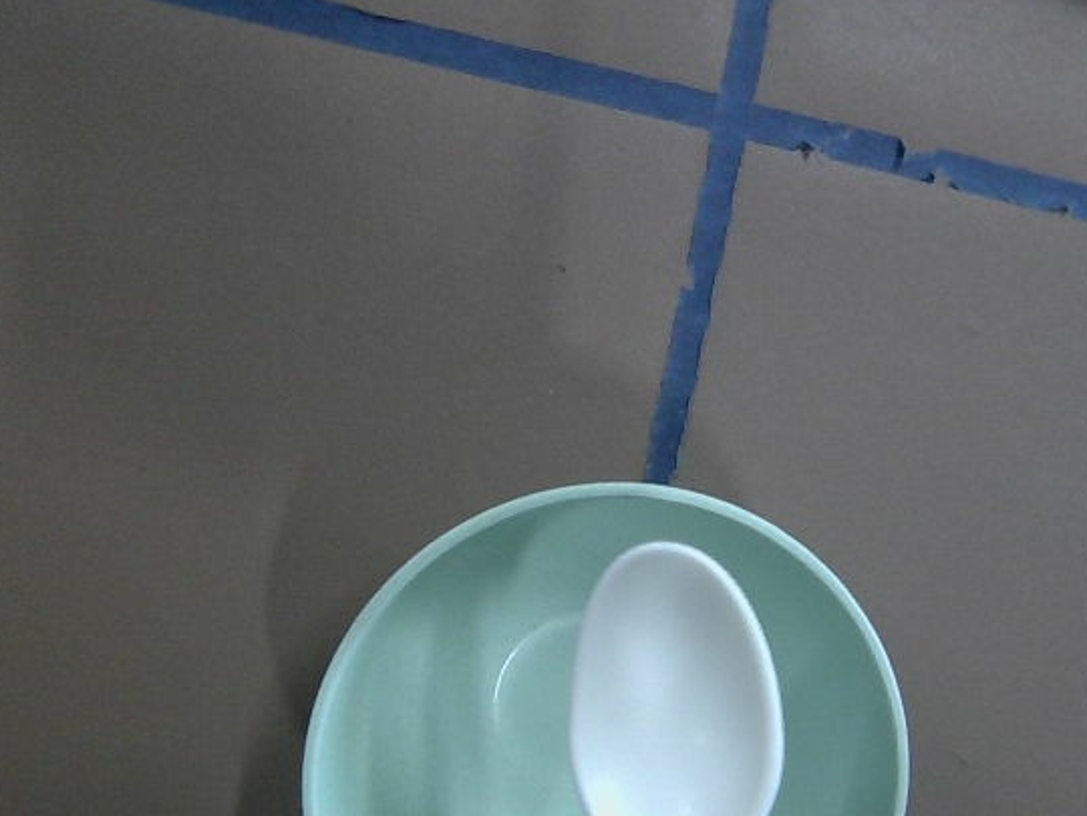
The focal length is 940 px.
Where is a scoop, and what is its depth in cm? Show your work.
Position in the image: (675, 700)
Endpoints: (572, 751), (782, 751)
Size in pixels = 782 − 572 = 210 px
Actual size ≈ 3.4 cm
Distance from the camera = focal length × actual size ÷ size in pixels = 940 × 3.4 ÷ 210 = 15.2 cm
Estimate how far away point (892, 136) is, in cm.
25.7
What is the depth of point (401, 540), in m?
0.254
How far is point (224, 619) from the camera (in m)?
0.251
